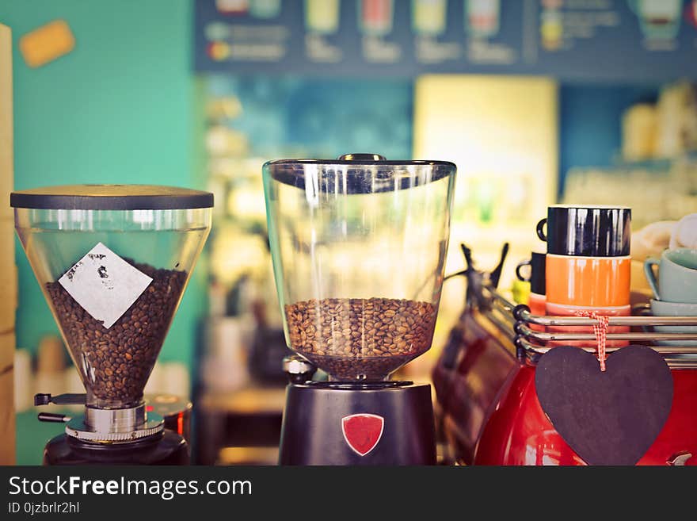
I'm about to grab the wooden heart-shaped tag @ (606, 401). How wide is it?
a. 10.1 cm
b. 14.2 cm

b.

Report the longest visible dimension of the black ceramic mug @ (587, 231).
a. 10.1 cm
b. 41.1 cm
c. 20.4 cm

a.

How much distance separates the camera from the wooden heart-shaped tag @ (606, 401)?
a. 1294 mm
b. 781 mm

a.

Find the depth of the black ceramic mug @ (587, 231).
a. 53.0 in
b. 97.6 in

a.

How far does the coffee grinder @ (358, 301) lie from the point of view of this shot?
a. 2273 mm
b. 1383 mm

b.

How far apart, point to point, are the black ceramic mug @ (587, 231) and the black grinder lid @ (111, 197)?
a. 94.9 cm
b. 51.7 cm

b.

